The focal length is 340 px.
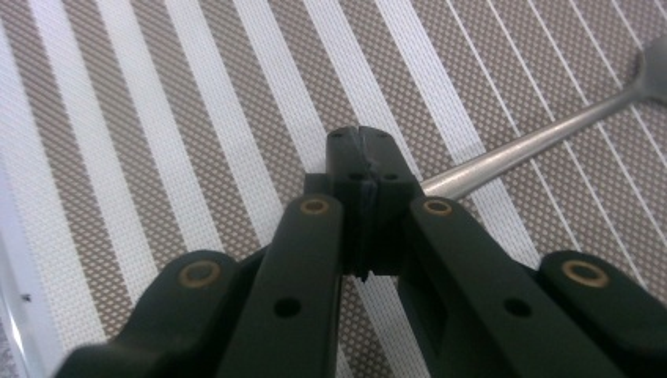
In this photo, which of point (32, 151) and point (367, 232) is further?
point (32, 151)

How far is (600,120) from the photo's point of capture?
0.109m

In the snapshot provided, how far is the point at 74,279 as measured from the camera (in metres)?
0.103

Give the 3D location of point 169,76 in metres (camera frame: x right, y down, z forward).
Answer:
(-0.054, -0.037, 0.111)

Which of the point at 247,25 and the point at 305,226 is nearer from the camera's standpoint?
the point at 305,226

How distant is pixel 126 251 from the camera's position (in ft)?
0.342

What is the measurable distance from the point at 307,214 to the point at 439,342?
1.43 inches

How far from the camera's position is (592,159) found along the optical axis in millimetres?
107

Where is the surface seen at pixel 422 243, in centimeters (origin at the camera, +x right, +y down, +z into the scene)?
(1.8, 1.1, 7.0)

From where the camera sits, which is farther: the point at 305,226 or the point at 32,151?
the point at 32,151

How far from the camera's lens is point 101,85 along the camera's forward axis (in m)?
0.111

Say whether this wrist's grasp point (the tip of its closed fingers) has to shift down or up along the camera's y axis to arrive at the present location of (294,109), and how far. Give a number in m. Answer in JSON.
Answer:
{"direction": "up", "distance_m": 0.021}

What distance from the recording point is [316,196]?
0.264ft

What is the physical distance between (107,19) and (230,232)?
0.083 m

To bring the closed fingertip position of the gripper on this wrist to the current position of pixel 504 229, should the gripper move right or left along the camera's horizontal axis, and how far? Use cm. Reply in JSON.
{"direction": "right", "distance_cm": 4.8}

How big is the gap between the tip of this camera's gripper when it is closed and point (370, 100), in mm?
25

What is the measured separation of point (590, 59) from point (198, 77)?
129 mm

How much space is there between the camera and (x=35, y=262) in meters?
0.104

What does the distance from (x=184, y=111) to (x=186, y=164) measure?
1.8 cm

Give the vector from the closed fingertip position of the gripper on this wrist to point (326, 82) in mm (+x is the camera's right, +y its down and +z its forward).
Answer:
(-7, -30, 3)

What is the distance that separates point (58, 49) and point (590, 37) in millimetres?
176

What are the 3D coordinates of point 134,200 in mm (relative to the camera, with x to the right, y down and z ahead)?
(-62, 4, 106)

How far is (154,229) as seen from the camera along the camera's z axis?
4.14 inches

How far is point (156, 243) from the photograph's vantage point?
0.105 m

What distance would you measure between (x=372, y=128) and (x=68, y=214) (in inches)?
3.88
